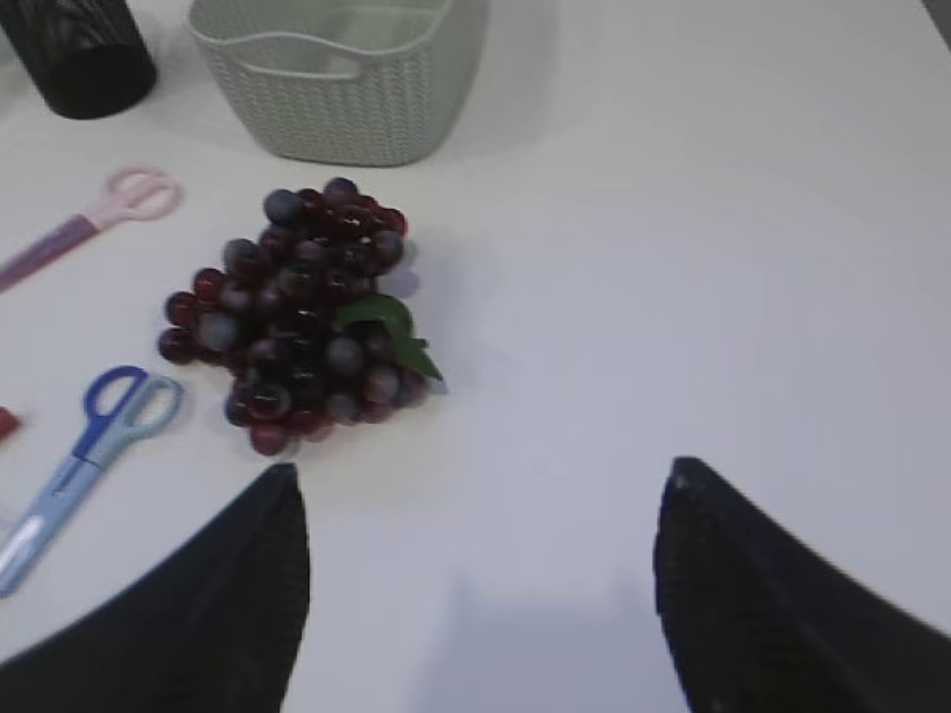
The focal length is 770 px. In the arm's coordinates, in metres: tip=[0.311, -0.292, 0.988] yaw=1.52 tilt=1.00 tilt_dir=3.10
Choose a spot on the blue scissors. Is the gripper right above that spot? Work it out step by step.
Blue scissors: at (114, 429)
Where the gripper would land: (482, 692)
Error right in the image ≈ -0.177 m
Error up in the image ≈ 0.122 m
Image right, in the arm's axes = (cos(yaw), sin(yaw)) = (cos(1.52), sin(1.52)) = (0.051, 0.999)
Image up, in the arm's axes = (-sin(yaw), cos(yaw)) = (-0.999, 0.051)
Move = error right × image right + error up × image up = -0.177 × (0.051, 0.999) + 0.122 × (-0.999, 0.051) = (-0.131, -0.171) m
New position = tip + move = (0.311, -0.292) + (-0.131, -0.171) = (0.180, -0.463) m
Distance to move = √((-0.131)² + (-0.171)²) = 0.215 m
Lined up (within 0.02 m)? 0.215 ≥ 0.02, so no
